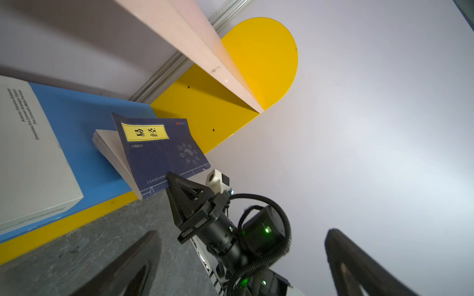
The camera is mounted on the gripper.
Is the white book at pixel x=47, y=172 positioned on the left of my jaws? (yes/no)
Yes

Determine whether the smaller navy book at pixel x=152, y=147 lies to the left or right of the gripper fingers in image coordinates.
Left

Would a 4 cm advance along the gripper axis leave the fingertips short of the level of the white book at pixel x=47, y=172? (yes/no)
Yes

